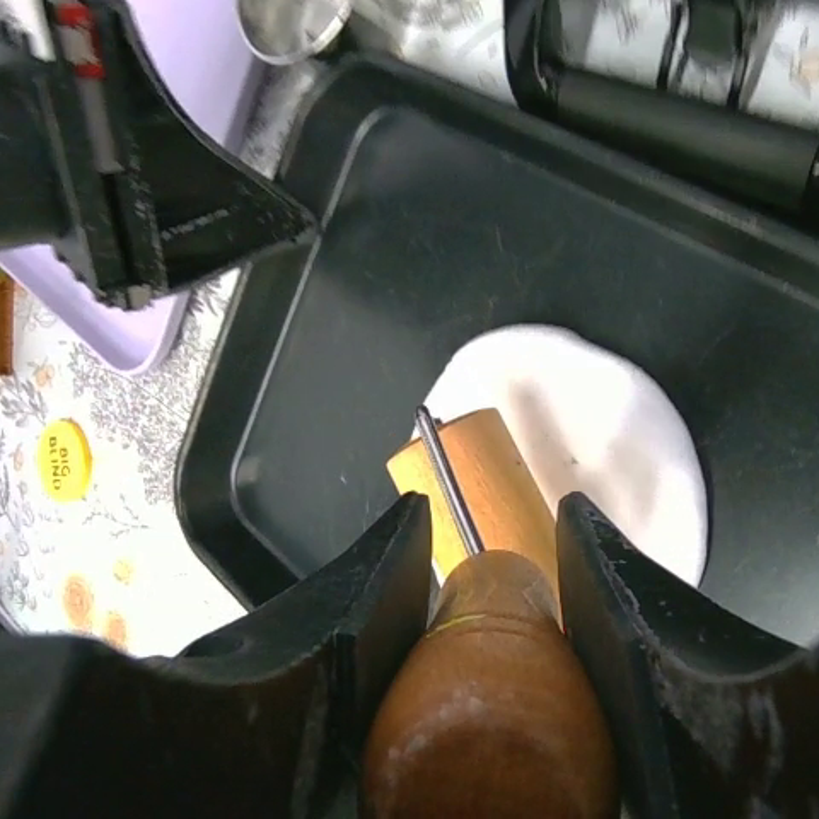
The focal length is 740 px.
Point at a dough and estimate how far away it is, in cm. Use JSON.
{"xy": [611, 435], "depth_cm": 24.8}
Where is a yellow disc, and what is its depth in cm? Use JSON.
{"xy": [62, 463], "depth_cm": 44.5}
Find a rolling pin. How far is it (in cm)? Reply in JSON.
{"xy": [488, 656], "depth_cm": 7.9}
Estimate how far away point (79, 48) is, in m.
0.214
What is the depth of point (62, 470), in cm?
44.5
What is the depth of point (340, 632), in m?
0.079
